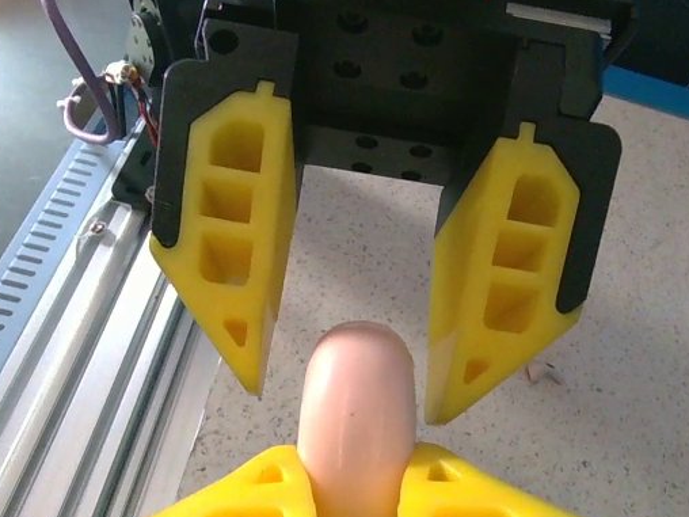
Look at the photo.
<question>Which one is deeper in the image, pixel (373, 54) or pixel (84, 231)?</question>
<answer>pixel (84, 231)</answer>
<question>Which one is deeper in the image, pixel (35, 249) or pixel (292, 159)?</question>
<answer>pixel (35, 249)</answer>
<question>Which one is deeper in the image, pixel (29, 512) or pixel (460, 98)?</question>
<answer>pixel (29, 512)</answer>
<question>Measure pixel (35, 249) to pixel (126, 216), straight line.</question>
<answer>69 millimetres</answer>
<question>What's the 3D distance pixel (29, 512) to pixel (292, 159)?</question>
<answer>305 millimetres</answer>
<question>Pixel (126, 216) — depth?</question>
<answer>423 millimetres</answer>
